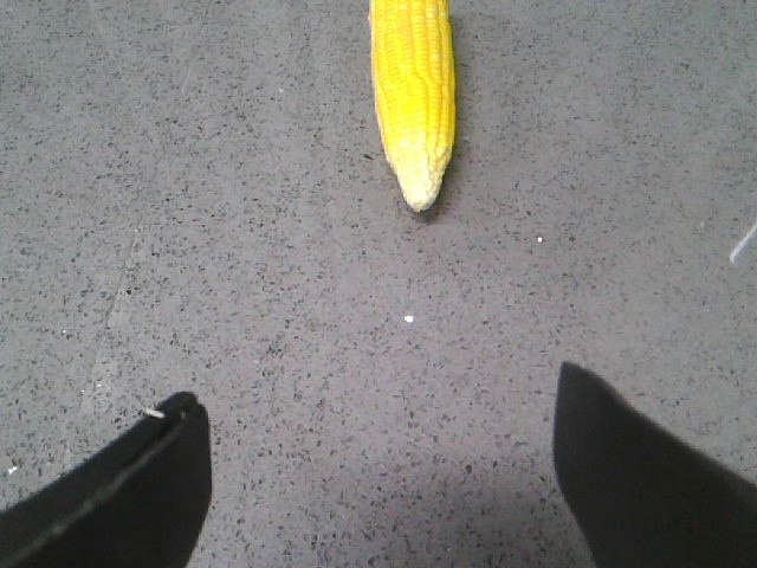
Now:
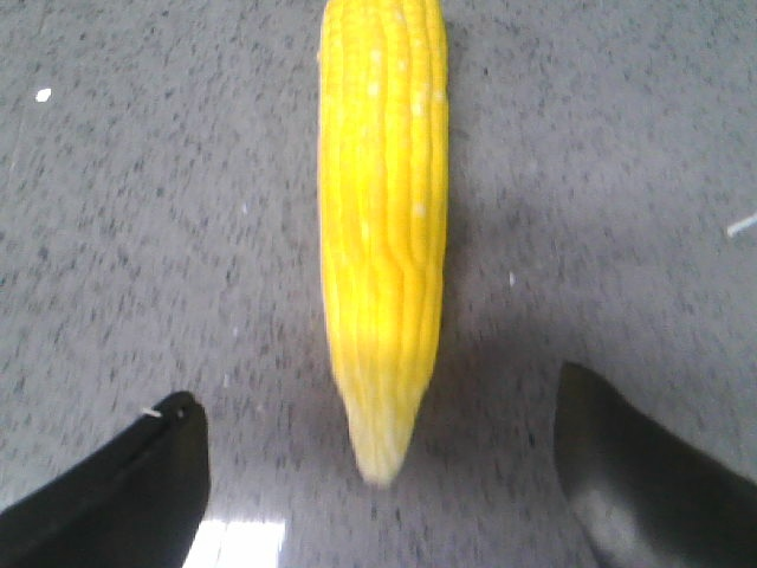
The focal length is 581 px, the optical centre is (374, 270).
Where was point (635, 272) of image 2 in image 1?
[591, 125]
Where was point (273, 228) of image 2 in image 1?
[344, 112]
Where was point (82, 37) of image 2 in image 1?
[227, 33]
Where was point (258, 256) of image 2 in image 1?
[335, 125]
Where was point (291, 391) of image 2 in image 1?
[360, 190]
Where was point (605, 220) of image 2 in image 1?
[565, 101]
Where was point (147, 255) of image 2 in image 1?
[265, 126]
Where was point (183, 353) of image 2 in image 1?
[289, 172]
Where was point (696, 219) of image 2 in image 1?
[629, 98]
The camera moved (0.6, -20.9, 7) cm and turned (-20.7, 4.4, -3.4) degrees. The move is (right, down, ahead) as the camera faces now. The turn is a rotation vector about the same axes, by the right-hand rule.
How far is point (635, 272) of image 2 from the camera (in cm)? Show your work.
In image 1: (591, 125)
Lens distortion: small
Without the rotation = (591, 125) rotated by (20.7, -4.4, 3.4) degrees = (589, -109)
Parallax in y = -109 - 272 = -381 px
Pixels from centre = -109 - 270 = -379 px
Depth = (focal length × move down - pixels from centre × move ahead) / parallax = (581 × (-20.9) - (-379) × 7) / (-381) = (-12142.9 - (-2653)) / (-381) = -9489.9 / (-381) = 24.9 cm
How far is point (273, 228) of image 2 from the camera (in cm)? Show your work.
In image 1: (344, 112)
Lens distortion: small
Without the rotation = (344, 112) rotated by (20.7, -4.4, 3.4) degrees = (307, -157)
Parallax in y = -157 - 228 = -385 px
Pixels from centre = -157 - 270 = -427 px
Depth = (focal length × move down - pixels from centre × move ahead) / parallax = (581 × (-20.9) - (-427) × 7) / (-385) = (-12142.9 - (-2989)) / (-385) = -9153.9 / (-385) = 23.8 cm
